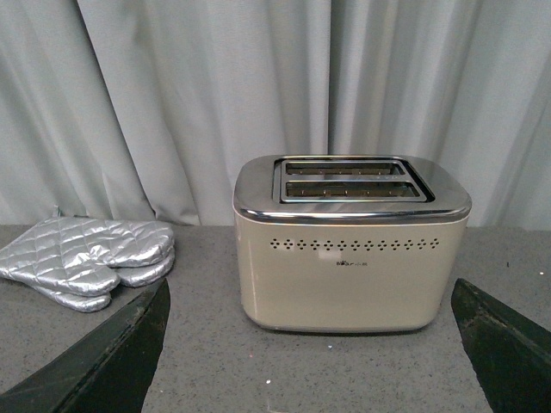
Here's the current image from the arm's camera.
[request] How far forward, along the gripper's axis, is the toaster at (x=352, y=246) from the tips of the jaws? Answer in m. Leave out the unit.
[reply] 0.201
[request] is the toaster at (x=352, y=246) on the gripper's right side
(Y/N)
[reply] Y
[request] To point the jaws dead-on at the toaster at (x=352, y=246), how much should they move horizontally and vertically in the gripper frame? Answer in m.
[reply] 0.067 right / 0.132 down
